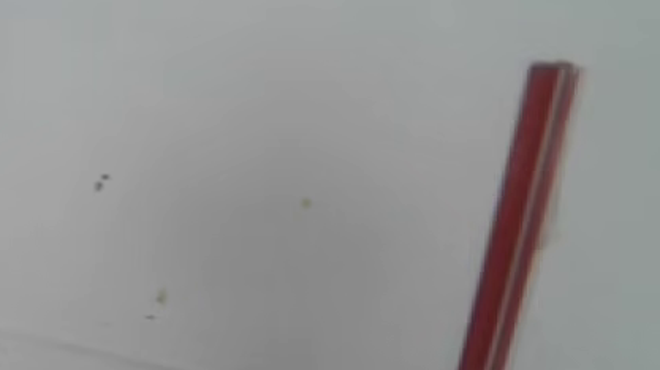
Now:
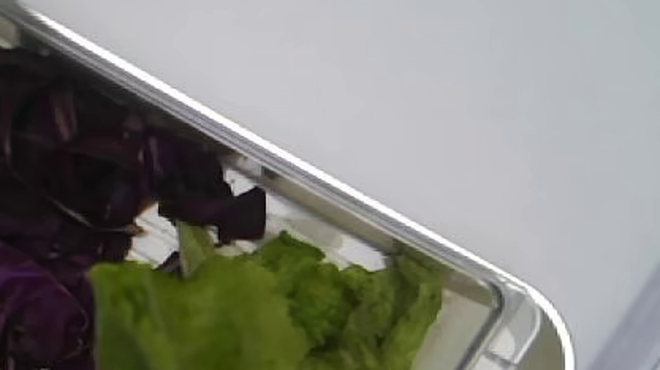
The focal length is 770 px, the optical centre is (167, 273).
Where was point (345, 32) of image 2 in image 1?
out of view
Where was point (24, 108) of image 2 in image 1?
out of view
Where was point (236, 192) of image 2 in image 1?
out of view
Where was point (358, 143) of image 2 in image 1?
out of view
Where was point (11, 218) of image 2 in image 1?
out of view
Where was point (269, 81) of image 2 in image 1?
out of view
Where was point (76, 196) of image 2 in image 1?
out of view
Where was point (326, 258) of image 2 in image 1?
out of view
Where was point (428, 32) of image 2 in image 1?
out of view
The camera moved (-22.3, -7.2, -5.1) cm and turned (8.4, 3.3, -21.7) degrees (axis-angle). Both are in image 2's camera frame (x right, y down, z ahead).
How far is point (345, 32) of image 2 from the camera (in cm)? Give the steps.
Same point in image 1: out of view, so can't triangulate
Depth: about 26.1 cm
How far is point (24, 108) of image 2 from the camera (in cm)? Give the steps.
Same point in image 1: out of view, so can't triangulate
Depth: about 25.1 cm
